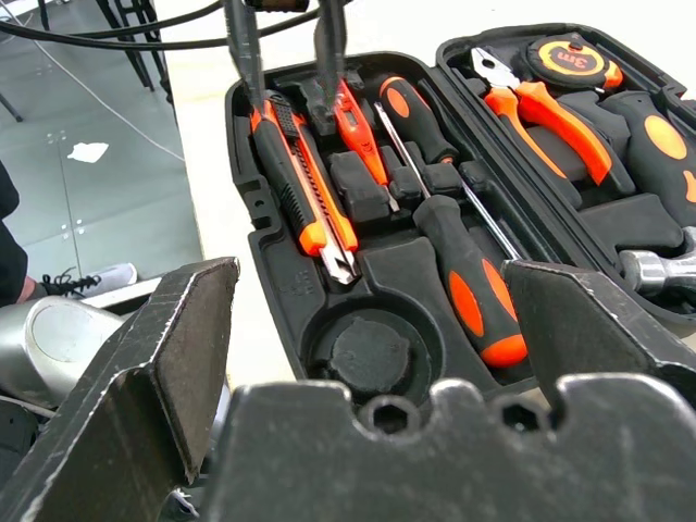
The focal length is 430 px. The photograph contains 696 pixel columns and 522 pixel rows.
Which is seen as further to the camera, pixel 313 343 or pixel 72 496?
pixel 313 343

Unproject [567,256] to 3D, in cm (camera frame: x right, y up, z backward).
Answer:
(10.5, 0.0, -20.1)

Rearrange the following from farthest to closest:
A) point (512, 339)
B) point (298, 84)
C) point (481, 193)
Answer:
point (298, 84), point (481, 193), point (512, 339)

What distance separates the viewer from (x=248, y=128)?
0.264 metres

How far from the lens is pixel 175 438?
0.213ft

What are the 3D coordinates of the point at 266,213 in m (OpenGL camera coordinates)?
(-0.038, 0.022, -0.218)

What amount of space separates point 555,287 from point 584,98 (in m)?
0.252

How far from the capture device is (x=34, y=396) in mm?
320

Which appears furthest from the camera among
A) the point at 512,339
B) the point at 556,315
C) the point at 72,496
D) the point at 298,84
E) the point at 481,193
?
the point at 298,84

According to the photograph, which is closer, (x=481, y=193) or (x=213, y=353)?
(x=213, y=353)

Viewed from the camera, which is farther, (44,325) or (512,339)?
(44,325)

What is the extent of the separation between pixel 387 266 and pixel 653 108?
8.10 inches

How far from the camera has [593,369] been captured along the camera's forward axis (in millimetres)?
69

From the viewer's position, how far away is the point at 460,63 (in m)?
0.314

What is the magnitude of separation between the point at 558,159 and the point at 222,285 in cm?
23.2

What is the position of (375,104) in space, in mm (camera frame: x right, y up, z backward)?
(21, 99, -282)

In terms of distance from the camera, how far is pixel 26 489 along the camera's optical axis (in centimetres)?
4.7

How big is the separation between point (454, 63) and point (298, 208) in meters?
0.181

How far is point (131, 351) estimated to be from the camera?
2.36 inches

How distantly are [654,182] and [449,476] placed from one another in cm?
25.6

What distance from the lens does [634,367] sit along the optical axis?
61 mm

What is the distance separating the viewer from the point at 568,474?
43 mm

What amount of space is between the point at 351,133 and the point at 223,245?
102mm
